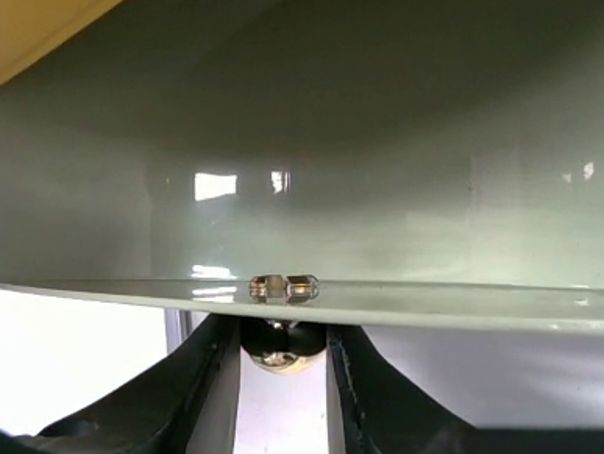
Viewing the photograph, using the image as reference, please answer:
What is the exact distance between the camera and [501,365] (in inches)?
6.50

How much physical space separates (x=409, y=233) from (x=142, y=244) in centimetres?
9.4

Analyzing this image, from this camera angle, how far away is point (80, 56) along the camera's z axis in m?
0.199

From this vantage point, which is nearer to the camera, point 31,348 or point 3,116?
point 3,116

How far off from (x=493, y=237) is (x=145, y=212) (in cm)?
12.0

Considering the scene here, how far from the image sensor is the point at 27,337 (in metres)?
0.428

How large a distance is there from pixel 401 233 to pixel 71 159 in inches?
4.40

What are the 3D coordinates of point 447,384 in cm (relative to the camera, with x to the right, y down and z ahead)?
(4.3, 4.6, 17.7)

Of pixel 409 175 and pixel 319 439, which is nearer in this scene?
pixel 409 175

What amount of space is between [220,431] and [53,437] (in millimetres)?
43

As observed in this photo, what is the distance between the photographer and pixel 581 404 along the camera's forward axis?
0.488ft

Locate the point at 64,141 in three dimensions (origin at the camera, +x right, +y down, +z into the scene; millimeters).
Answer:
(-78, -28, 204)

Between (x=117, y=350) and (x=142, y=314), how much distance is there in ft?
0.112

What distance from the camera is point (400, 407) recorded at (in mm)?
84

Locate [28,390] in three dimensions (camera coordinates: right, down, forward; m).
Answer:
(-0.190, 0.114, 0.422)

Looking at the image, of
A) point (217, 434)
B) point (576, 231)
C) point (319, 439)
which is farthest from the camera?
point (319, 439)

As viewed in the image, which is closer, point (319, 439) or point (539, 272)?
point (539, 272)

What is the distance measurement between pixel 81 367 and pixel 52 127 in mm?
202

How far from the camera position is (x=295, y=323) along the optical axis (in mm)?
132

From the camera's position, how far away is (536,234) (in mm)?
161

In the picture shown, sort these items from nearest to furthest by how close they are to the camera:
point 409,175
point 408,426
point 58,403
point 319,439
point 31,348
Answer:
1. point 408,426
2. point 409,175
3. point 319,439
4. point 58,403
5. point 31,348

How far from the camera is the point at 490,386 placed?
0.548 feet

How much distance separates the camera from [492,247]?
17.0 centimetres
